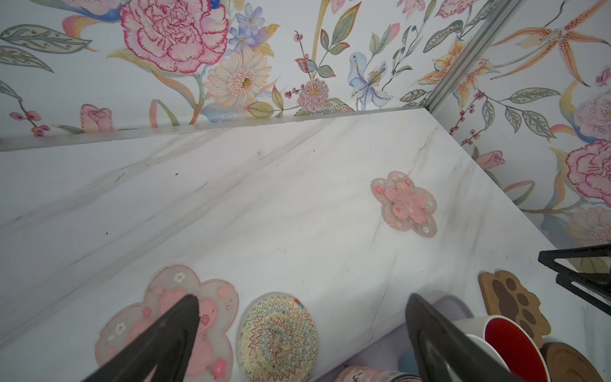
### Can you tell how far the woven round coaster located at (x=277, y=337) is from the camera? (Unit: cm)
About 28 cm

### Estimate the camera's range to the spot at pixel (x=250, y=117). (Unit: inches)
About 21 in

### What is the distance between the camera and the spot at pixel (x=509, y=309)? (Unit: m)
About 0.38 m

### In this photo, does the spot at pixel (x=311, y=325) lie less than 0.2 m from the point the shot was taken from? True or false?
False

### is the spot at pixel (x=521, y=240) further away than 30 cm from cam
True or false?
True

